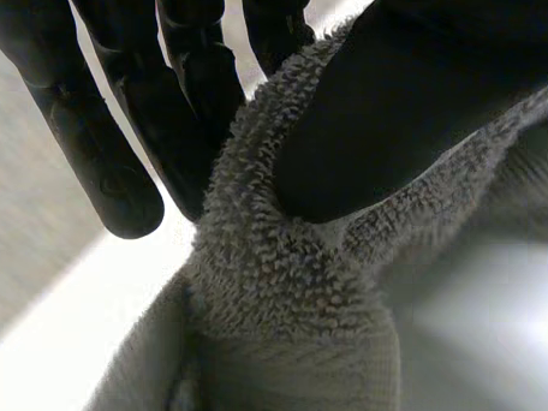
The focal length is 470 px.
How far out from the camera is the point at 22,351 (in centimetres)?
48.8

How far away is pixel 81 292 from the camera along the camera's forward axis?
507 millimetres

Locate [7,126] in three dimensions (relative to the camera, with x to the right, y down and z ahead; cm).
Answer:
(-32.0, -9.5, 56.0)

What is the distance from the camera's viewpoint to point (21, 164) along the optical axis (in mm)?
572

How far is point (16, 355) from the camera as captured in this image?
49.3cm

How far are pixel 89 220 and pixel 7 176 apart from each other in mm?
111

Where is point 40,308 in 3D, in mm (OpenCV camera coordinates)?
(-287, 126, 563)

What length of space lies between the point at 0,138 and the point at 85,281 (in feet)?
0.673

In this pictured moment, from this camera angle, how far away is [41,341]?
471 millimetres

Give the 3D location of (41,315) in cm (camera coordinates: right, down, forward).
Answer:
(-27.4, 13.0, 53.9)

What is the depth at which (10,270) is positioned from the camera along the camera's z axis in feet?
1.905

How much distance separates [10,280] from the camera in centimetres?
58.2

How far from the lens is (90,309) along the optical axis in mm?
455

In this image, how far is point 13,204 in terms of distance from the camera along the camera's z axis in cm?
57.4
